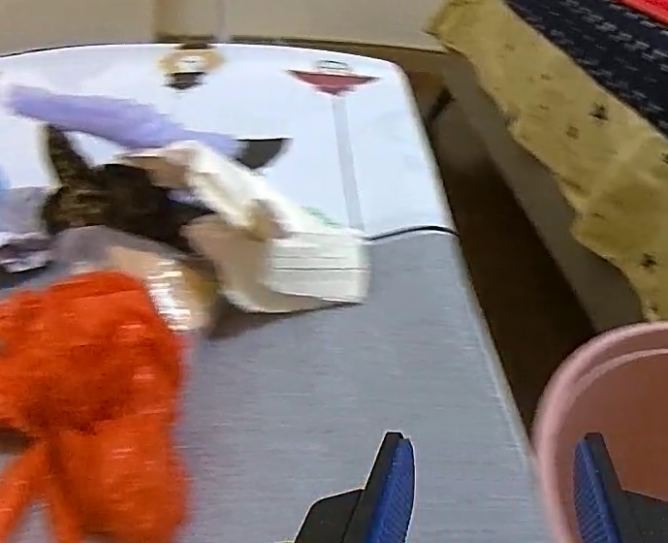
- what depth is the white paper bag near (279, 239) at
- 0.251 m
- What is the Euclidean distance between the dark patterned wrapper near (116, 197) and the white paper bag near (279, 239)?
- 0.086 m
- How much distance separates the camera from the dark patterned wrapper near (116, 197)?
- 0.270 m
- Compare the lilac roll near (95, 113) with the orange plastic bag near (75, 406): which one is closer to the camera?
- the orange plastic bag
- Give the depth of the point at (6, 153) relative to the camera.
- 0.388 m
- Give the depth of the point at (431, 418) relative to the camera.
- 0.222 m
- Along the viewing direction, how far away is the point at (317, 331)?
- 0.263 m
